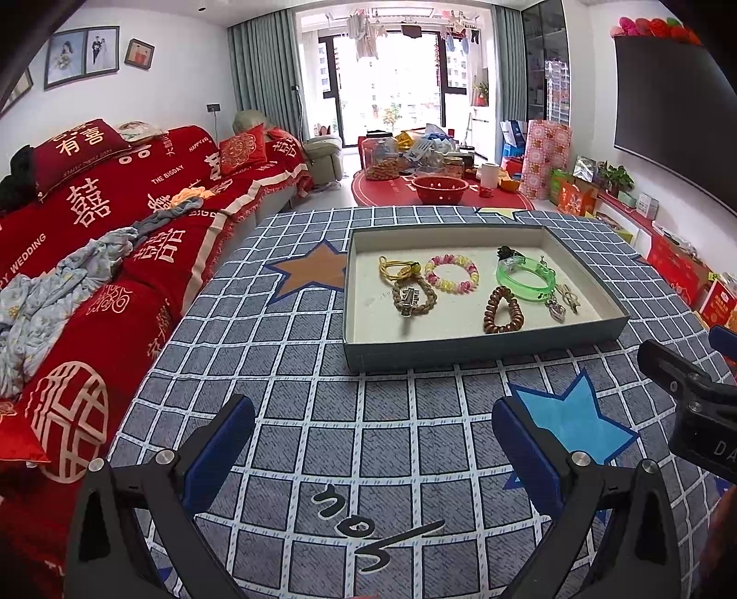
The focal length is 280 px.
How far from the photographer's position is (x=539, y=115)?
6.895 feet

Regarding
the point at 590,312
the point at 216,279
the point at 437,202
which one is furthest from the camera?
the point at 437,202

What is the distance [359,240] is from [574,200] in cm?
228.4

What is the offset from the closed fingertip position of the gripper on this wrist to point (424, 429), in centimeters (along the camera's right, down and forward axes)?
(3.8, 4.6, 5.8)

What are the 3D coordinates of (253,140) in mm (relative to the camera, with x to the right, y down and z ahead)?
(-897, -1324, 1726)

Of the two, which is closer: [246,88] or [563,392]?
[563,392]

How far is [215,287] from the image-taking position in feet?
1.156

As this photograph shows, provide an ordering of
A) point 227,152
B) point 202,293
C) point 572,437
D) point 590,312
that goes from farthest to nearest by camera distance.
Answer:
point 227,152
point 202,293
point 590,312
point 572,437

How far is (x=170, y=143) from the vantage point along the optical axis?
1278mm

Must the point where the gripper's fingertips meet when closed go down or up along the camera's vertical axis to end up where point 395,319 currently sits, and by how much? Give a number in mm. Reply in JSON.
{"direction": "up", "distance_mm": 31}

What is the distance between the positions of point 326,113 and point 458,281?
15.650 feet

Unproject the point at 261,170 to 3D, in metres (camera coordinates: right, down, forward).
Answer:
(-0.705, -0.927, 1.558)

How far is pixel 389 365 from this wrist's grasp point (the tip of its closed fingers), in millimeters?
96

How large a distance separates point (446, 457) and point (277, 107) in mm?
3602

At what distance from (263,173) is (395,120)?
336.1 cm

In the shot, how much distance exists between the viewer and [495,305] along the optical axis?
25.3cm

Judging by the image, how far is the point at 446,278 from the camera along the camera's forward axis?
318mm

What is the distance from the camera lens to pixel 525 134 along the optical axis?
2289 mm

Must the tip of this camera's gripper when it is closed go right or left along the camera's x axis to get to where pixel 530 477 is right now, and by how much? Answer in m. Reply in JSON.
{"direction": "right", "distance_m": 0.050}

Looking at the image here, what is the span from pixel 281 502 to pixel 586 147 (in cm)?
310.3

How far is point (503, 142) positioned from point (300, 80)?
8.060ft

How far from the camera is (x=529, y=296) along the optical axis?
0.275 m

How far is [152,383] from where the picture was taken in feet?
0.748

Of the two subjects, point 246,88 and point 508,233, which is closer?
point 508,233

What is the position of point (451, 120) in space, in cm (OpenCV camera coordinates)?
(130.9, -322.6, 376.2)

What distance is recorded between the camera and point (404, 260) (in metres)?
0.358

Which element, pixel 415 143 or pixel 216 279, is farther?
pixel 415 143
